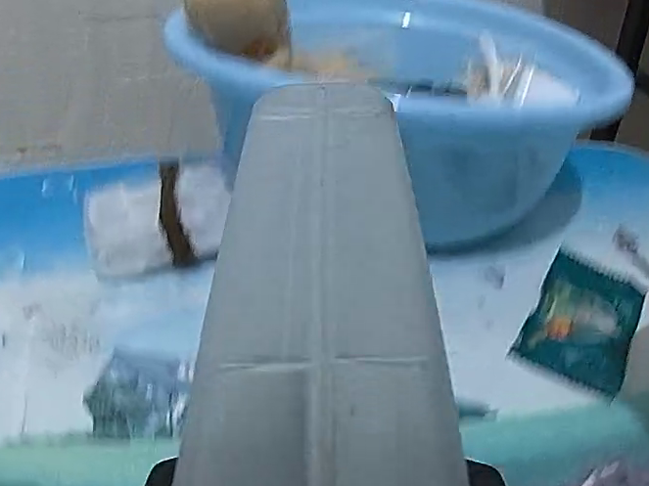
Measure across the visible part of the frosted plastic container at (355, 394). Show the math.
Real size ~ 3.3 cm
Opposite edges: (196, 367), (456, 412)
Apparent size = sqrt((456 - 196)**2 + (412 - 367)**2) = 264 px
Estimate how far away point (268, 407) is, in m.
0.07
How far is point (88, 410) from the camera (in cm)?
20.9
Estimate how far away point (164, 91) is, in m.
0.77
